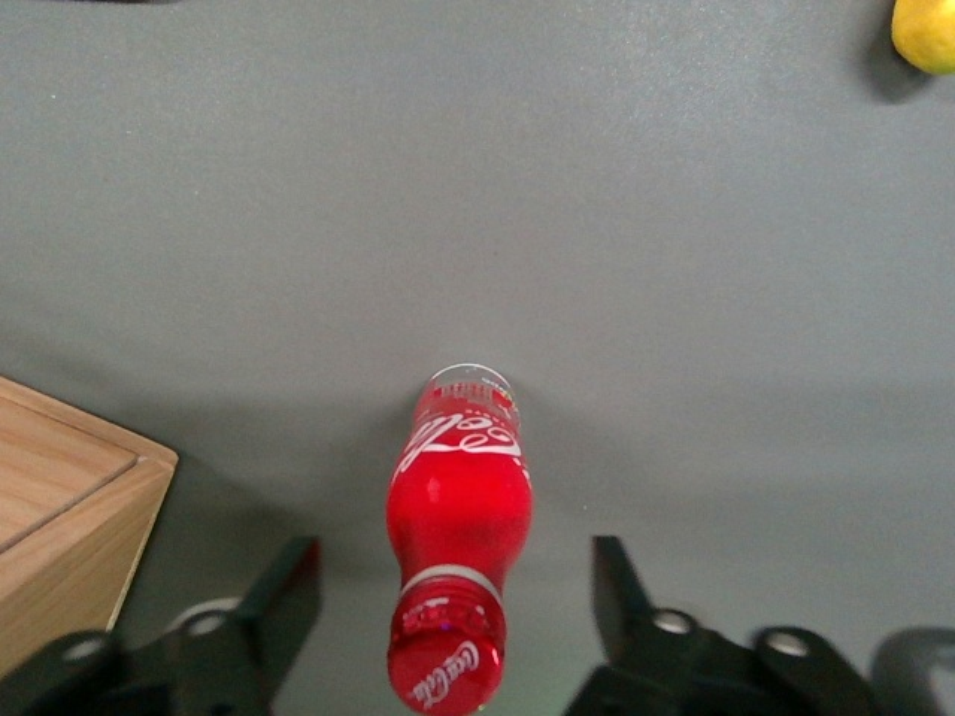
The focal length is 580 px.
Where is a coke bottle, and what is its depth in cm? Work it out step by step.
Pixel: (458, 515)
Opposite edges: (390, 539), (525, 539)
Span in pixels = 525 − 390 = 135 px
True span ≈ 4.4 cm
Distance from the camera = focal length × true span ÷ span in pixels = 580 × 4.4 ÷ 135 = 18.9 cm
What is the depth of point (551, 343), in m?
0.296
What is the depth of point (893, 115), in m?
0.274
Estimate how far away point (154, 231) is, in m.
0.277
